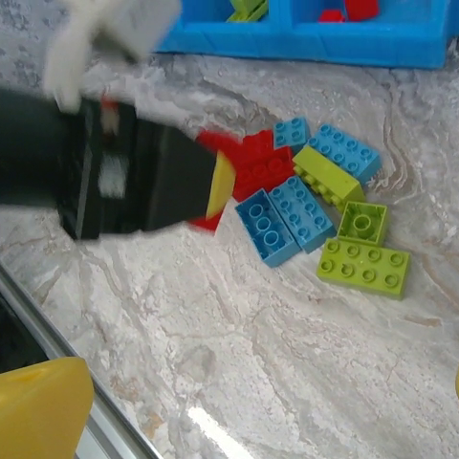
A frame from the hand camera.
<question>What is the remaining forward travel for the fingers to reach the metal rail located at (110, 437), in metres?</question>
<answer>The metal rail located at (110, 437): 0.143 metres.</answer>
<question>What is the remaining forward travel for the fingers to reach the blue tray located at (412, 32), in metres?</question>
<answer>The blue tray located at (412, 32): 0.269 metres.</answer>
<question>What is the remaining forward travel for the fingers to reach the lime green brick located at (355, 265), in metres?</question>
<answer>The lime green brick located at (355, 265): 0.170 metres.</answer>
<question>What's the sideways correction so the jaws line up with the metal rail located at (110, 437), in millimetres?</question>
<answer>About 138 millimetres to the left, I think.</answer>
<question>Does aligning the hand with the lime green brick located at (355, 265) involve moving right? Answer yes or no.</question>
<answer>Yes.</answer>
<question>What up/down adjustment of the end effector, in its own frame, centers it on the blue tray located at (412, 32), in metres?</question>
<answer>The up/down move of the end effector in its own frame that lines it up with the blue tray located at (412, 32) is 0.088 metres up.</answer>
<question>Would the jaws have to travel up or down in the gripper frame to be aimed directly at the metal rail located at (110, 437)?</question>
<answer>In the gripper's own frame, the vertical direction toward the metal rail located at (110, 437) is down.</answer>
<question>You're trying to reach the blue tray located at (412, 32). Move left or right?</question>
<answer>Confirmed: right.</answer>
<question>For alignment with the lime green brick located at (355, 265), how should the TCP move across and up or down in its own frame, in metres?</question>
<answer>It's 0.063 metres to the right and 0.070 metres down.</answer>
